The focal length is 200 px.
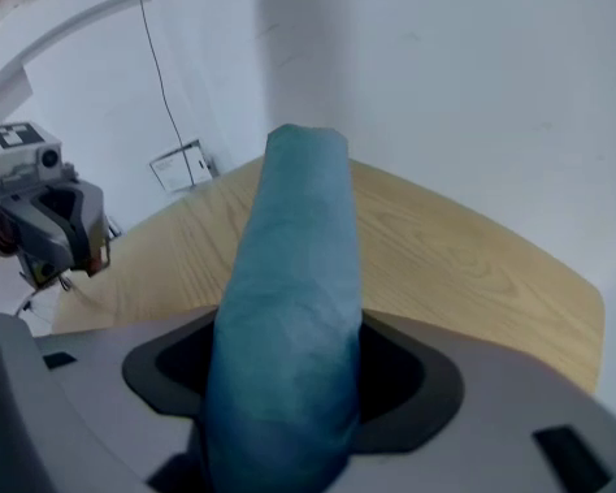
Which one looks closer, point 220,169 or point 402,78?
point 402,78

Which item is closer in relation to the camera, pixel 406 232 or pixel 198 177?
pixel 406 232

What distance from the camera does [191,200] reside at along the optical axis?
33.4cm

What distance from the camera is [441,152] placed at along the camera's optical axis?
0.221m

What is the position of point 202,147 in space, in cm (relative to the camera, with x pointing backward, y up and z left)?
(-88.3, 51.9, 57.1)

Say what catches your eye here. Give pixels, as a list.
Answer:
- umbrella [287, 314]

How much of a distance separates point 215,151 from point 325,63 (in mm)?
900

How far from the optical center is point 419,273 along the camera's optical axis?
0.195 m

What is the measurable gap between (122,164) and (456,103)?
1255mm

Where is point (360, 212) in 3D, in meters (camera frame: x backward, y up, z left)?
(-0.261, 0.045, -0.072)

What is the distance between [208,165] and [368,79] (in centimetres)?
96.8

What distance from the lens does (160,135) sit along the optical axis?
0.727 metres

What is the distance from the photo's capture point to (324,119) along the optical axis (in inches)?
13.07

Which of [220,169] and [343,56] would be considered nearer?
[343,56]

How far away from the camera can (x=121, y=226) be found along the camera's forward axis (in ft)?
2.896

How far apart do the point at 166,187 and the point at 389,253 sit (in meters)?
1.171

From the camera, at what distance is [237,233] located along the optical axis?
26.6cm

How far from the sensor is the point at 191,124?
780mm
